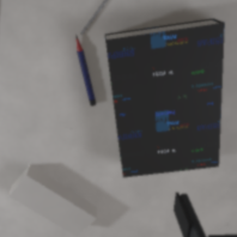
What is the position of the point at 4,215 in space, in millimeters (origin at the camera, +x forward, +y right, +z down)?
(481, -193, 162)

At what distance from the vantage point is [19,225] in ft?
1.62

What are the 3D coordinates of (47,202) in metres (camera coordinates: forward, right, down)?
(0.442, -0.110, 0.129)

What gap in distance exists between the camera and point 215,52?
0.35 meters

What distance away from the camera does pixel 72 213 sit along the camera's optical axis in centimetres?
45.5

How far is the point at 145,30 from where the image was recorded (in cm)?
35.9

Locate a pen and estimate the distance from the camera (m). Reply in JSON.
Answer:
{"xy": [85, 73], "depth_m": 0.373}

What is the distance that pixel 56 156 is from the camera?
437mm

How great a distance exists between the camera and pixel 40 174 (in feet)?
1.44

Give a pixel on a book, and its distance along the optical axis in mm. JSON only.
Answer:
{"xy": [168, 96], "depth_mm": 368}

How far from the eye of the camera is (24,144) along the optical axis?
0.42 metres

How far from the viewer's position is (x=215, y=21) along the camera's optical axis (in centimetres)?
35.3
